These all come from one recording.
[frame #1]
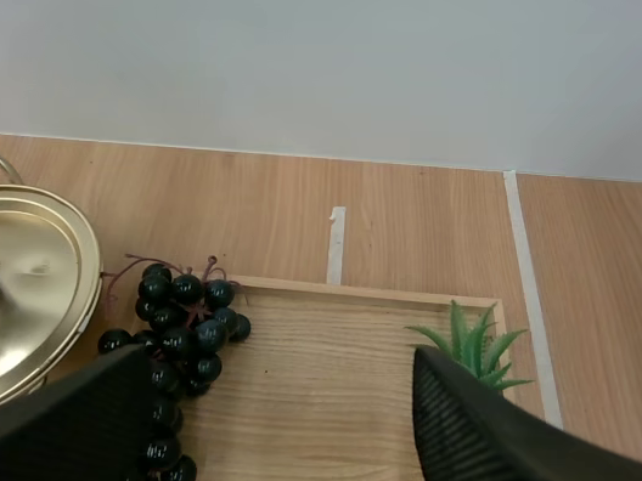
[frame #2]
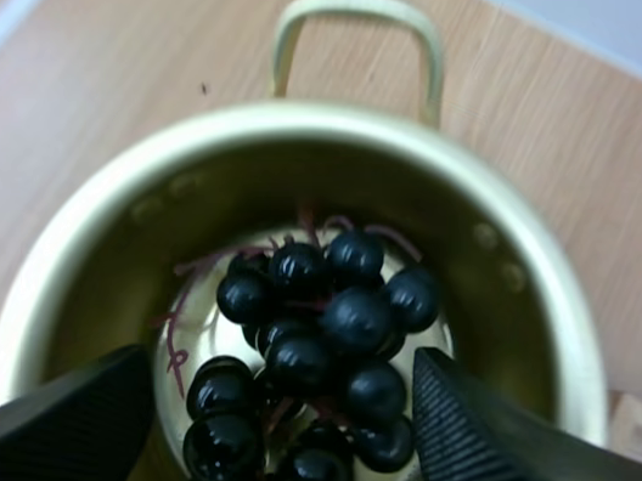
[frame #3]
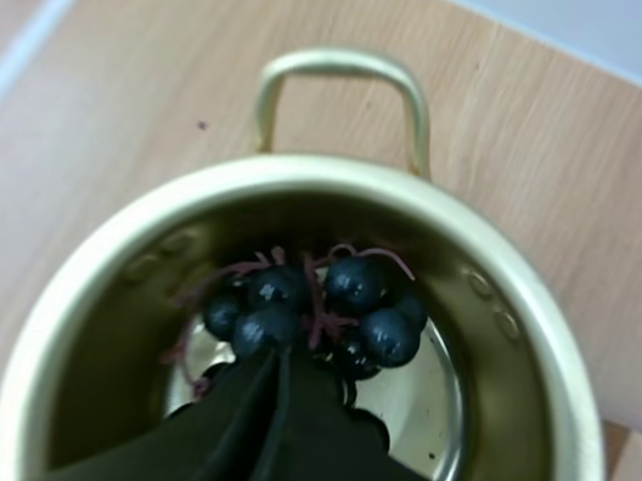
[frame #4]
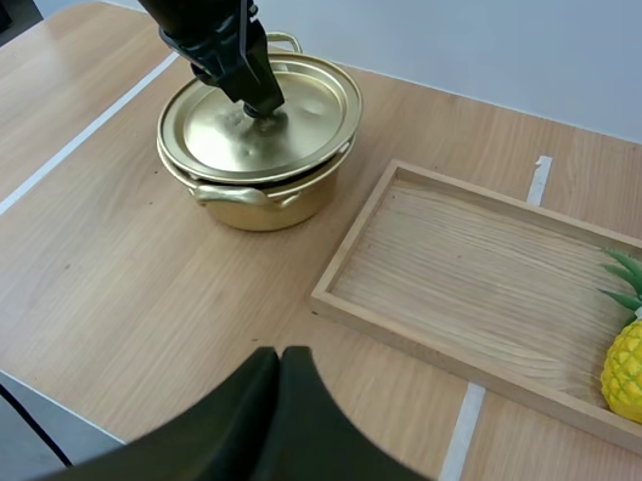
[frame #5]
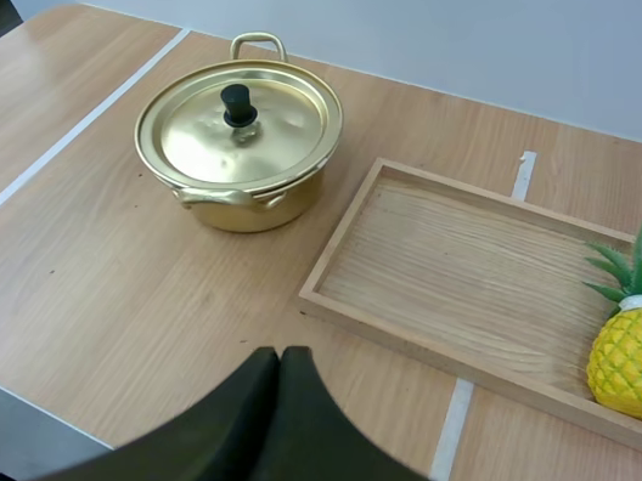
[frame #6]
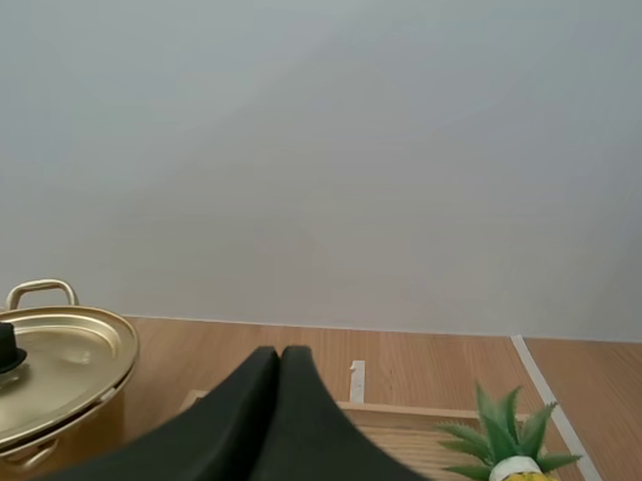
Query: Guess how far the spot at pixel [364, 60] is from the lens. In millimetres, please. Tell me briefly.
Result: It's about 412 mm away.
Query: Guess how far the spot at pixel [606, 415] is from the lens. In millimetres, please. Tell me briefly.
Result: I'd say 374 mm.
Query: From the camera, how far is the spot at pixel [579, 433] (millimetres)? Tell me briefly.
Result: That's 355 mm.
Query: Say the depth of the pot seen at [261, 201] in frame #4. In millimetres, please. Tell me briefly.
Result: Estimated at 336 mm.
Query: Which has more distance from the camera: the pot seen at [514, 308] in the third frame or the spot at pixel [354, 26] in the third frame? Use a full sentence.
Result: The spot at pixel [354, 26] in the third frame is farther.
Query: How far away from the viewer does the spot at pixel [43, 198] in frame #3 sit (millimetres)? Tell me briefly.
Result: I'd say 223 mm.
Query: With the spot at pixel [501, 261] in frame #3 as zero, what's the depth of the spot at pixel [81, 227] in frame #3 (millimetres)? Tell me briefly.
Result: 86 mm more distance.
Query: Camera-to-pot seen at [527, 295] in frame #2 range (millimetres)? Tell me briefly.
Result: Around 139 mm.
